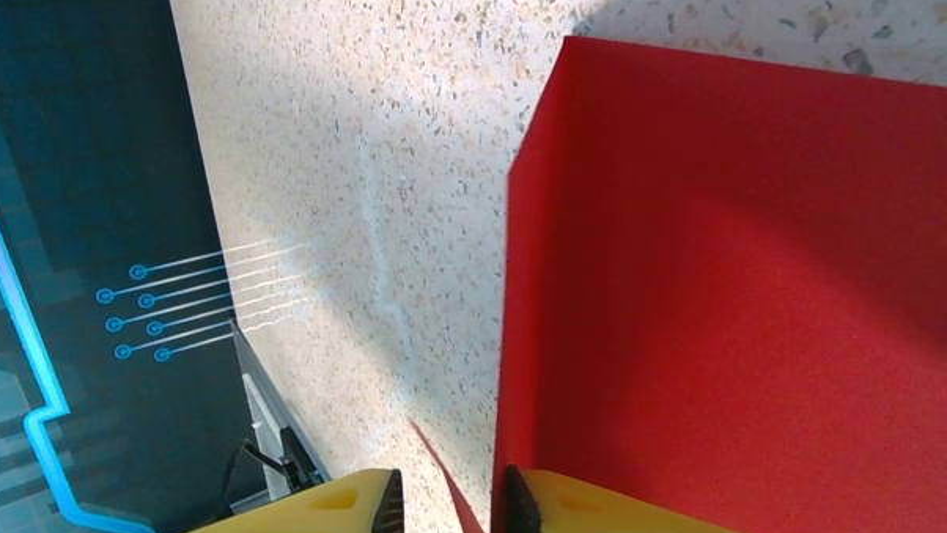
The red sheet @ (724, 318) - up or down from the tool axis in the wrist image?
Up
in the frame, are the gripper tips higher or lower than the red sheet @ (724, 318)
Lower
